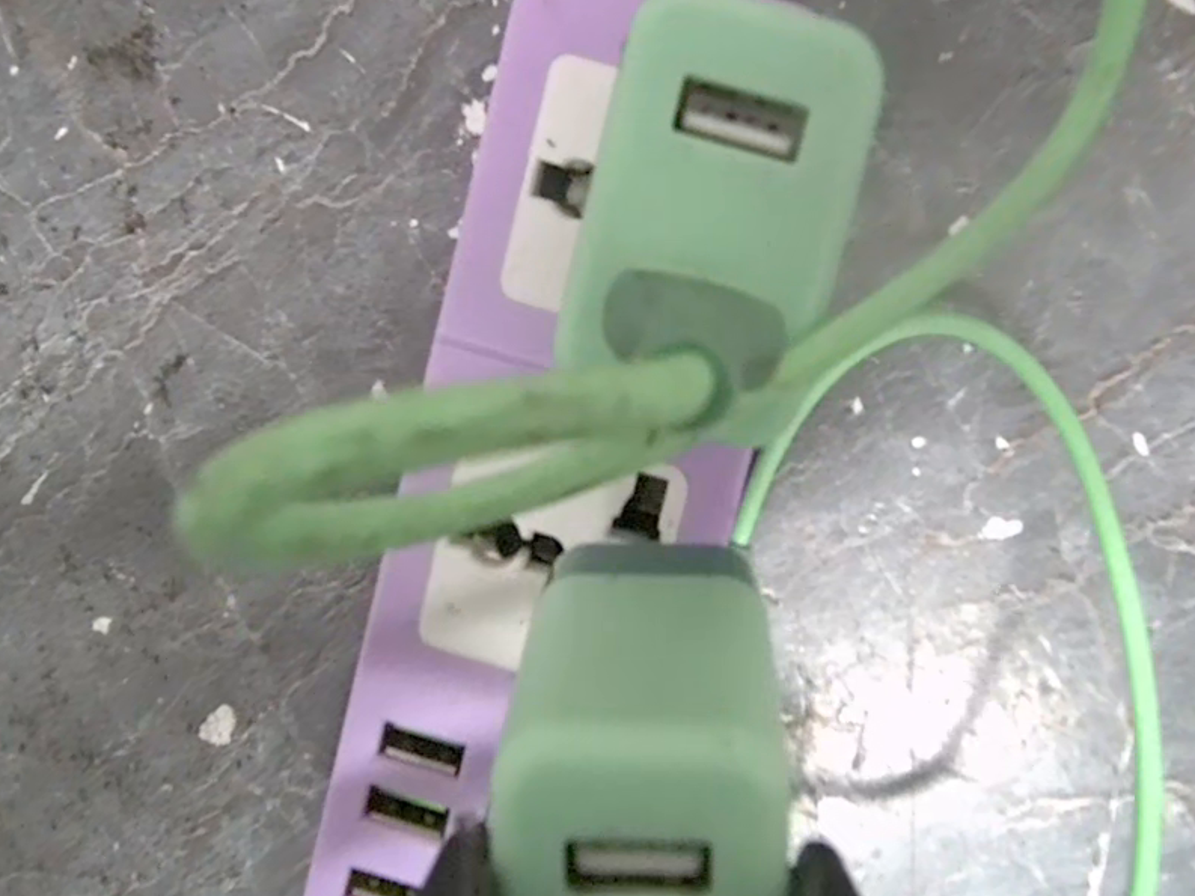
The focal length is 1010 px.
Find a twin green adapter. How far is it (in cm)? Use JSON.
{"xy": [748, 91], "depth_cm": 9.7}
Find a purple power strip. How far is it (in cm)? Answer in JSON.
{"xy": [446, 598], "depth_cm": 14.9}
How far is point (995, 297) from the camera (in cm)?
17.1
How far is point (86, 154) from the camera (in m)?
0.180
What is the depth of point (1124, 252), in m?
0.170
